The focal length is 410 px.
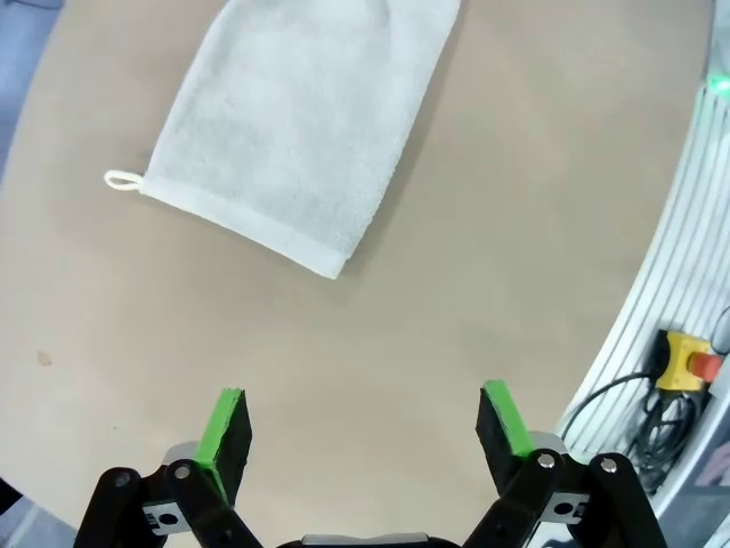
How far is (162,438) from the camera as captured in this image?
35.3 cm

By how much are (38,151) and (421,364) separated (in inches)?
15.84

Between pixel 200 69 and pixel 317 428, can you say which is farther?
pixel 317 428

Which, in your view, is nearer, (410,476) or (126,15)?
(126,15)

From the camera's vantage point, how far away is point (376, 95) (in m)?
0.289

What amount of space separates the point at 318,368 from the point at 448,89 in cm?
24.6

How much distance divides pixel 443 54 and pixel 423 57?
0.016m

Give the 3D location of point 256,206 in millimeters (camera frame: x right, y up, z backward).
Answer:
(-81, 58, -306)

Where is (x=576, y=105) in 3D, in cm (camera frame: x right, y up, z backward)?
(17.8, 14.7, -29.2)

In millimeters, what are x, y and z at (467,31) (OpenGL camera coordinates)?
(82, 197, -277)

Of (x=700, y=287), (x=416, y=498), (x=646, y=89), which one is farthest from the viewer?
(x=700, y=287)

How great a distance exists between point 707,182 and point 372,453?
0.590m

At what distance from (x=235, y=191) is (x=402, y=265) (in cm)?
14.1

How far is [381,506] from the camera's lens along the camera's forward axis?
376 mm

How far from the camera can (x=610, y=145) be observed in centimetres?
30.0

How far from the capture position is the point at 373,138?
29.7 centimetres

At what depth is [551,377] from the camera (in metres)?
0.347

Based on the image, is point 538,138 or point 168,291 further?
point 168,291

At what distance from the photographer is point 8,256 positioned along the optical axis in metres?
0.307

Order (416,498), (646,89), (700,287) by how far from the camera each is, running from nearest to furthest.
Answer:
(646,89), (416,498), (700,287)

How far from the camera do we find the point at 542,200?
1.017 ft

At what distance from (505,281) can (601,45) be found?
232 mm

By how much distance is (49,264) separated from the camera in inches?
12.22
